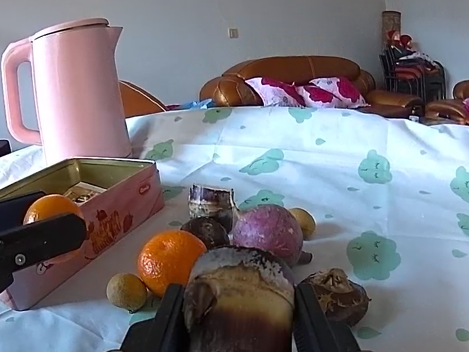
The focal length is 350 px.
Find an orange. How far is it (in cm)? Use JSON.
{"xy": [168, 257], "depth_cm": 21.2}
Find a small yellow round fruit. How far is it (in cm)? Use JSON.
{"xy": [127, 289], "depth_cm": 20.8}
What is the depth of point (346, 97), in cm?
290.2
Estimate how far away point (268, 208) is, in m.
0.232
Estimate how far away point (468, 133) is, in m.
0.385
